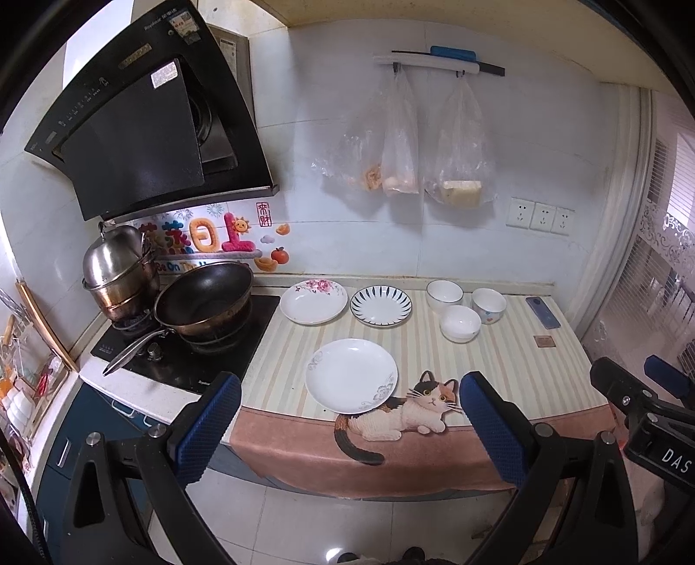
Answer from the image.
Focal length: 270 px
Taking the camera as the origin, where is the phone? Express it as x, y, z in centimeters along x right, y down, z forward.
(64.8, 6.9, 70.0)
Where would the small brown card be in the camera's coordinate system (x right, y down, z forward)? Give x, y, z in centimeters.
(58.1, 14.8, 61.3)
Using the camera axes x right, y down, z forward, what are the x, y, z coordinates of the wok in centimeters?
(-43.2, 2.7, 72.2)
